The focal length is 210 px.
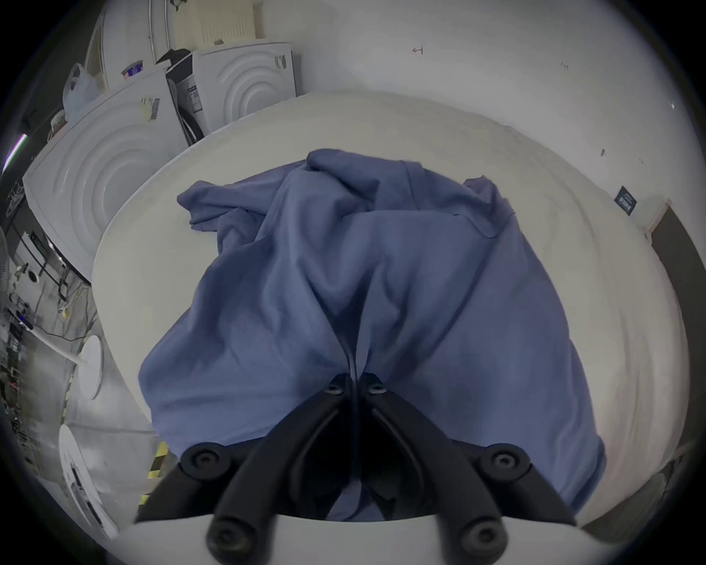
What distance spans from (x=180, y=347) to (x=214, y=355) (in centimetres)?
2.7

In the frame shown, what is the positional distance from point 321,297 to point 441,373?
0.09 meters

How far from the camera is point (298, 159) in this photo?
25.3 centimetres

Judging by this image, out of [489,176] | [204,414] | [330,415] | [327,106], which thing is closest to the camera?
[330,415]

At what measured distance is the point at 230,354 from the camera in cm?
11.8

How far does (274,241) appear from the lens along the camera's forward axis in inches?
5.83

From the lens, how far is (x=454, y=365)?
0.379ft

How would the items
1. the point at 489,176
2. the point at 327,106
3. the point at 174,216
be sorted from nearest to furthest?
1. the point at 174,216
2. the point at 489,176
3. the point at 327,106

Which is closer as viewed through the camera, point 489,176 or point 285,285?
point 285,285

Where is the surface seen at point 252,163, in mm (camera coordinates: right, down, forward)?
(-153, -181, 260)

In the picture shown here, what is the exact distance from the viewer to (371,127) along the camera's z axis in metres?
0.32

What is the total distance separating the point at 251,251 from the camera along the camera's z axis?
14.1 cm

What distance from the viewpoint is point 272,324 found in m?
0.12

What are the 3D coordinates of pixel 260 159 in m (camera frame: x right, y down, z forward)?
(-0.142, -0.190, 0.265)

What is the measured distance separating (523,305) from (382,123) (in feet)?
1.34

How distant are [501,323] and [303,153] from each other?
0.32m

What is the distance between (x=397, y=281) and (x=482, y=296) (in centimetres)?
6.5

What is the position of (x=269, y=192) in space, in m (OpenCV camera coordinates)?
(-0.080, -0.086, 0.178)

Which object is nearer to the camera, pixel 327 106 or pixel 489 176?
pixel 489 176

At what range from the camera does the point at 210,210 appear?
181 mm

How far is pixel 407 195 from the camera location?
16.1 cm

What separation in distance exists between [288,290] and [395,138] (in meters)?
0.32

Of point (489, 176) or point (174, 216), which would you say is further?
point (489, 176)
